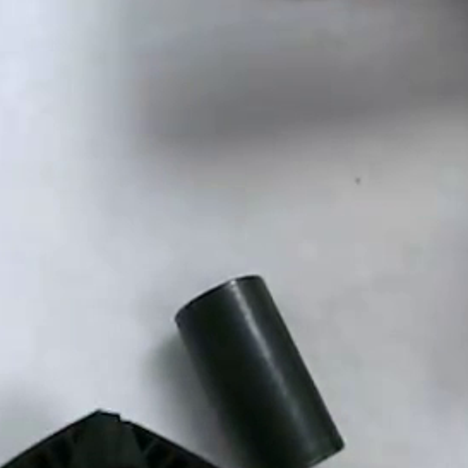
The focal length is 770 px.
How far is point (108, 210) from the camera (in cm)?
15.7
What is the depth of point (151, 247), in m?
0.155
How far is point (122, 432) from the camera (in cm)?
12.4
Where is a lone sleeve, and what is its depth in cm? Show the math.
Position in the image: (259, 378)
Endpoints: (216, 400), (300, 358)
Span in pixels = √((300 − 216)² + (400 − 358)²) = 94 px
Real span ≈ 1.7 cm
Depth = focal length × real span / span in pixels = 770 × 1.7 / 94 = 13.9 cm
